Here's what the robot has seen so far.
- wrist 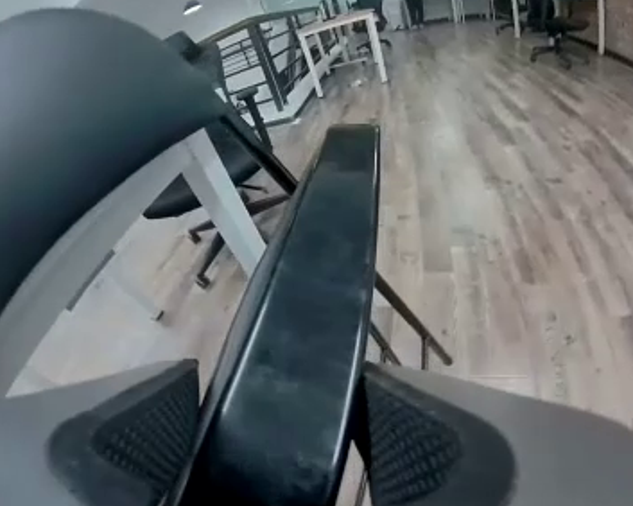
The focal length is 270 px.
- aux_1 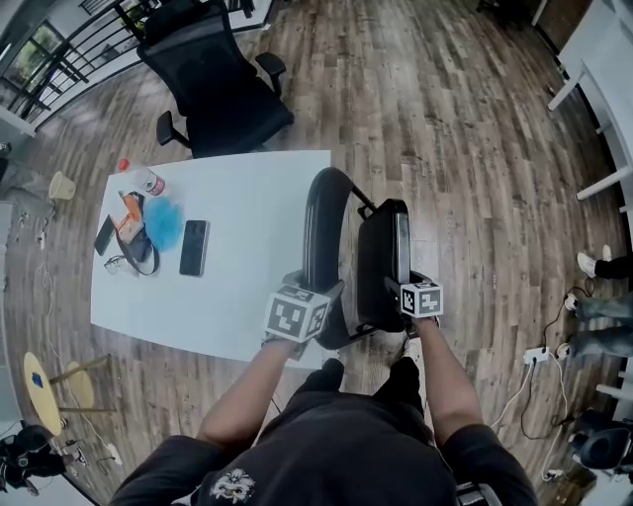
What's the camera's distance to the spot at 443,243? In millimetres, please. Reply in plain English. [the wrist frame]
Roughly 1017mm from the viewpoint.

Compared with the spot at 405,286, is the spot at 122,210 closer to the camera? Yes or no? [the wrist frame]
yes

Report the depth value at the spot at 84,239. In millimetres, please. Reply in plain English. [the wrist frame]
The camera is 225mm from the spot at 84,239.

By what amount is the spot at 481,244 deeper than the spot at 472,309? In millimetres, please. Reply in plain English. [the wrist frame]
The gap is 145mm.

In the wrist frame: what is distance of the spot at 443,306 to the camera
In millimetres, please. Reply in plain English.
The spot at 443,306 sits about 852mm away.

